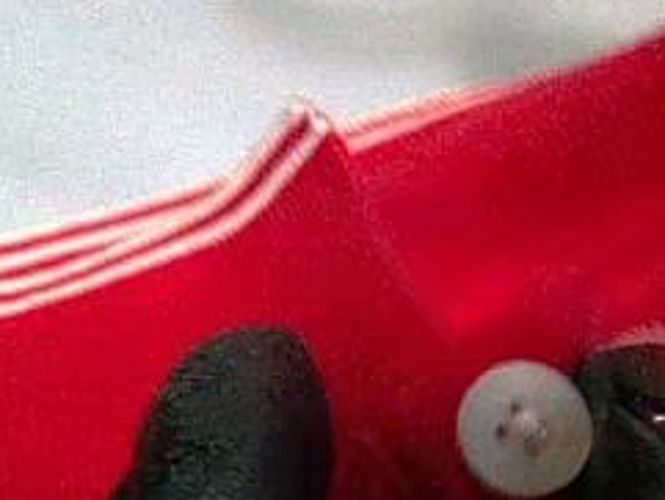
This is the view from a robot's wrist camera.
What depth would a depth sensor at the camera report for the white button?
8.7 centimetres
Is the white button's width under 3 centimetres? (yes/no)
yes
